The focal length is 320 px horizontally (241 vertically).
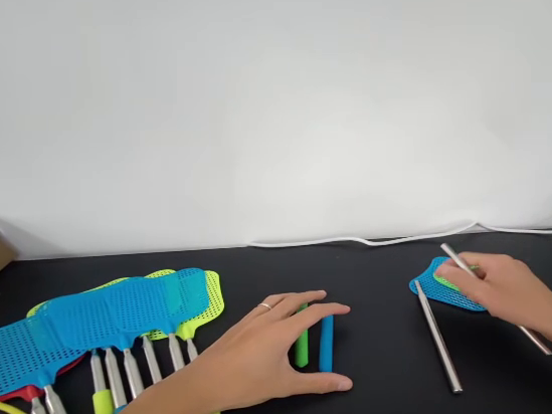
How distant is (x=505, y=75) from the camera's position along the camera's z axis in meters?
0.41

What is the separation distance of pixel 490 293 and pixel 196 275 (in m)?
0.34

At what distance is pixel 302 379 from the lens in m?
0.24

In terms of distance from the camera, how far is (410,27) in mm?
433

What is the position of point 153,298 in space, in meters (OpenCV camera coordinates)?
(-0.136, 0.141, 0.389)

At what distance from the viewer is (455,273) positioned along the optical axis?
29.4 centimetres

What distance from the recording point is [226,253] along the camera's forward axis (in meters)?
0.51

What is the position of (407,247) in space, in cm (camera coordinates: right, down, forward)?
(20.5, 8.3, 46.3)

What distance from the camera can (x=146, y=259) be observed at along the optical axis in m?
0.52

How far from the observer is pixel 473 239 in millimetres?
479

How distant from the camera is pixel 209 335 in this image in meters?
0.34

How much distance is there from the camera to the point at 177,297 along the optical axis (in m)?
0.39

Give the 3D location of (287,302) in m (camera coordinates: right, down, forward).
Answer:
(0.013, 0.127, 0.310)
